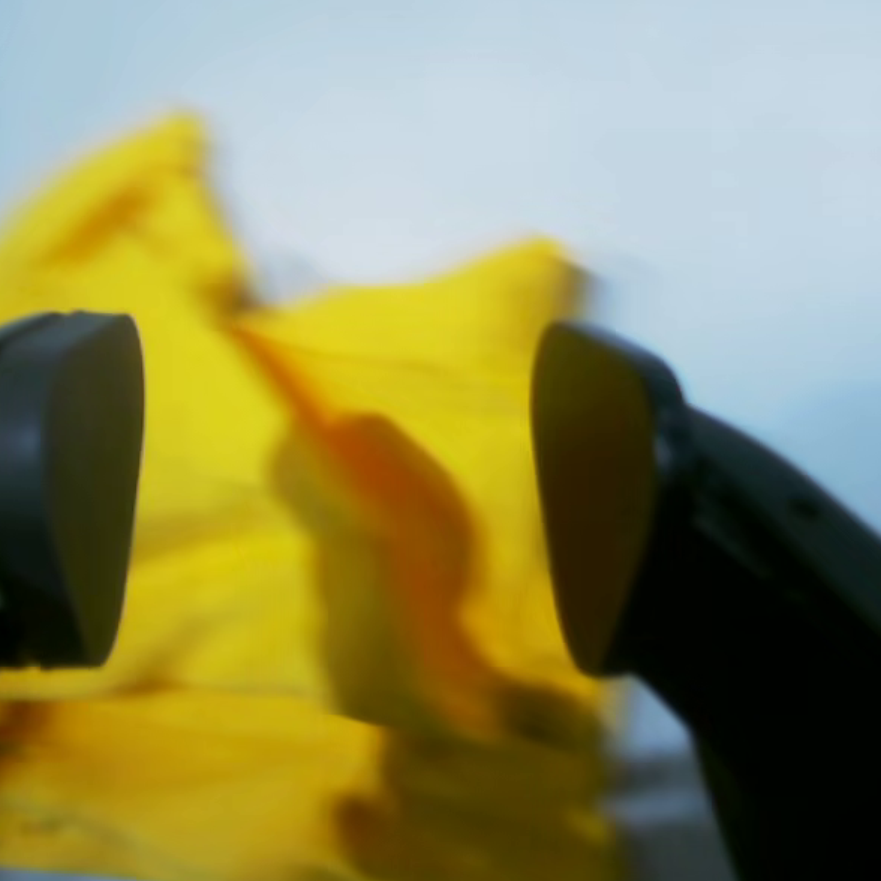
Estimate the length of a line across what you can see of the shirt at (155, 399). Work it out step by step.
Actual span ≈ 23.5 cm
Opposite edges: (91, 872), (193, 119)
Span in pixels = √((193 − 91)² + (872 − 119)²) = 760 px
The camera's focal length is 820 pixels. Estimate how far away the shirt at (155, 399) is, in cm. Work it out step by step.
Depth = focal length × actual span ÷ span in pixels = 820 × 23.5 ÷ 760 = 25.4 cm
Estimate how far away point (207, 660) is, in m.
0.225
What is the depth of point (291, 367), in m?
0.199
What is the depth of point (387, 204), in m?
0.184
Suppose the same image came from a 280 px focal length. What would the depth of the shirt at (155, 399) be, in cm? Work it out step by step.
Depth = focal length × actual span ÷ span in pixels = 280 × 23.5 ÷ 760 = 8.7 cm
